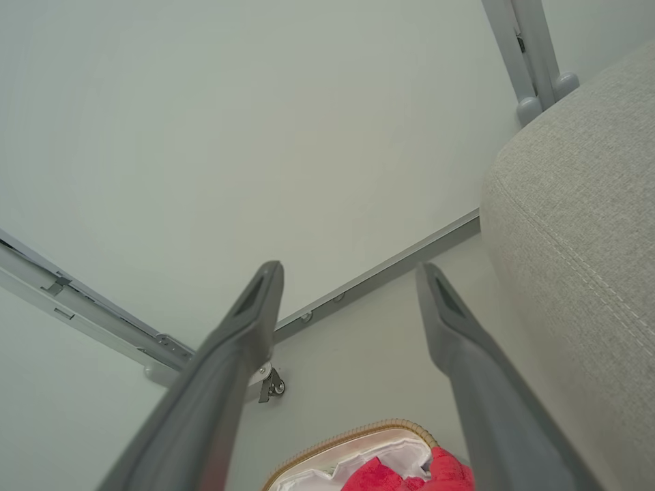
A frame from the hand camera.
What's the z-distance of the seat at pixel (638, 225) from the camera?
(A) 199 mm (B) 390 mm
(A)
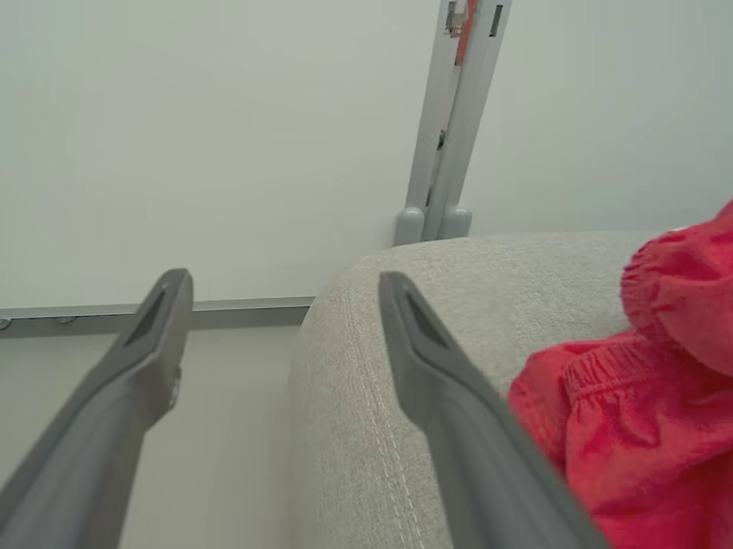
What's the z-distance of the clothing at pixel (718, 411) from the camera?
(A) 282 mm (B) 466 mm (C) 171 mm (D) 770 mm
(C)
